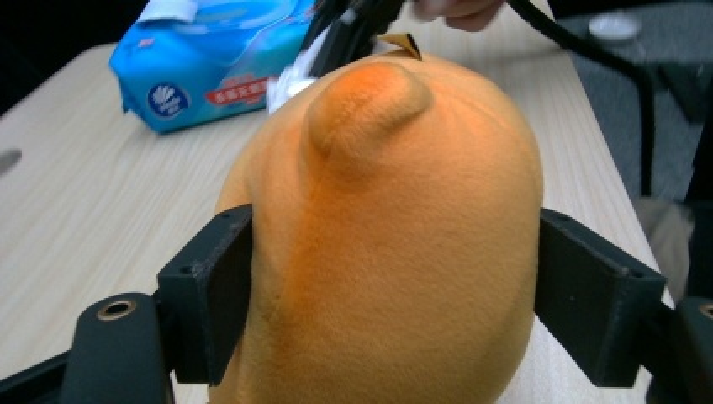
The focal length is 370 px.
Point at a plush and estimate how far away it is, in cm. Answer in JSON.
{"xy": [384, 174], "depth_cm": 7.1}
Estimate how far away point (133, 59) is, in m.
0.277
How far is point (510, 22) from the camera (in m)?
0.319
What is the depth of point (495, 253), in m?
0.073
